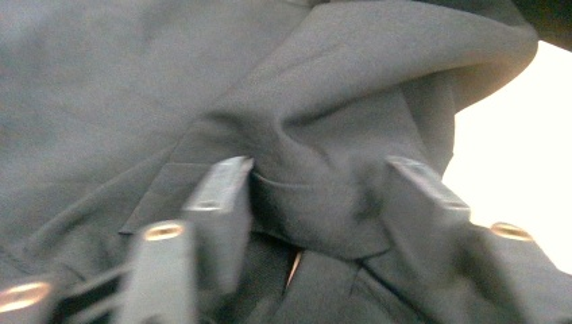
1. What's the distance to the spot at (101, 228) from the camera position? A rough figure will do. Reply in plain English.
Seen from the camera, the spot at (101, 228) lies at a depth of 10 cm.
2. Find the distance between the spot at (331, 293) and the camera. A rough figure will do. Reply in plain English.
The distance from the camera to the spot at (331, 293) is 9 cm.
3. Is the spot at (131, 116) more than 6 cm from where the picture was taken? Answer yes or no.
Yes.
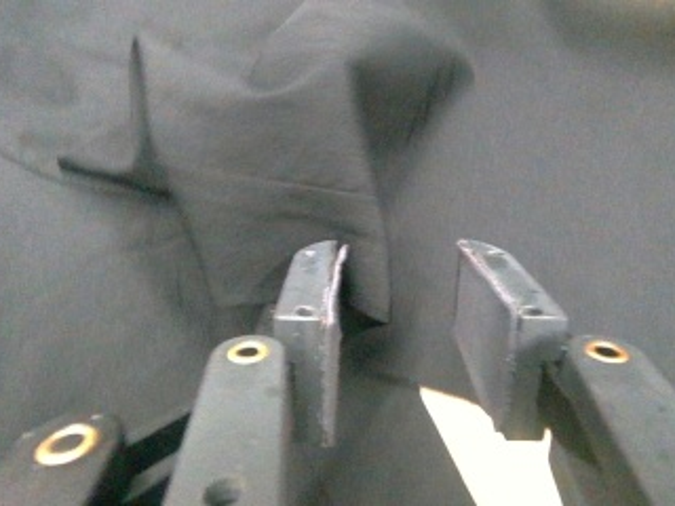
4. What's the distance to the spot at (98, 393) from the camera position? A rough figure will do. Reply in plain English.
Seen from the camera, the spot at (98, 393) lies at a depth of 11 cm.
5. Find the distance between the spot at (28, 325) and the camera. A rough figure will do. Reply in plain English.
The distance from the camera to the spot at (28, 325) is 13 cm.
6. Is the spot at (161, 182) more than 28 cm from where the picture was taken? Answer yes or no.
No.
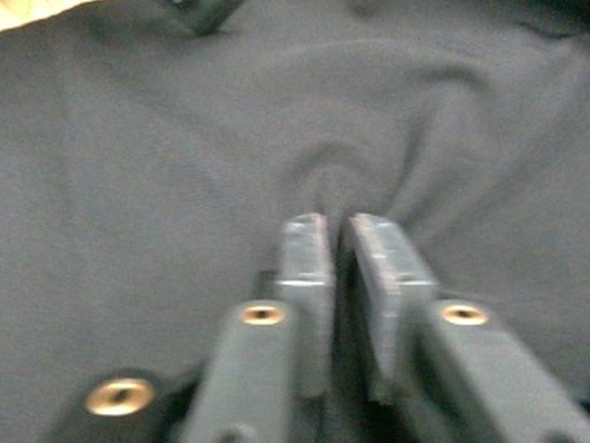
7. What's the distance to the spot at (295, 48) from the camera position? A rough figure will do. Reply in plain English.
Seen from the camera, the spot at (295, 48) lies at a depth of 18 cm.
8. Find the distance between the spot at (459, 417) and the camera. A rough figure will do. Reply in plain English.
The distance from the camera to the spot at (459, 417) is 6 cm.
9. Is the spot at (545, 321) more than 4.1 cm from where the picture was taken? Answer yes or no.
Yes.
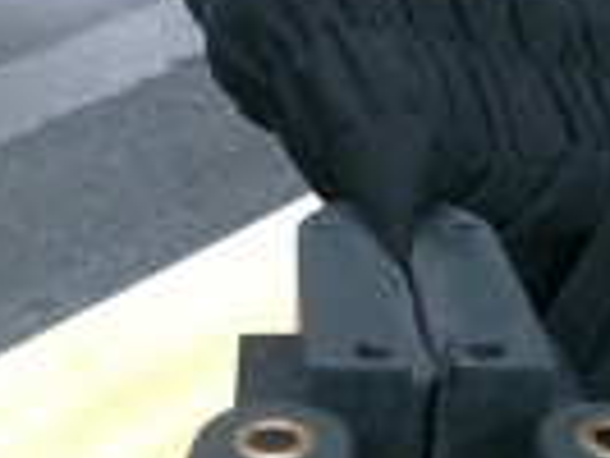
10. What's the distance to the spot at (181, 89) from the camera position? A rough figure will do. Reply in plain English.
Seen from the camera, the spot at (181, 89) lies at a depth of 152 cm.
11. Find the distance between the spot at (603, 231) and the camera. A rough figure will do. Reply in plain English.
The distance from the camera to the spot at (603, 231) is 15 cm.
12. Is the spot at (341, 345) more than 10 cm from where the picture was taken? Answer yes or no.
No.
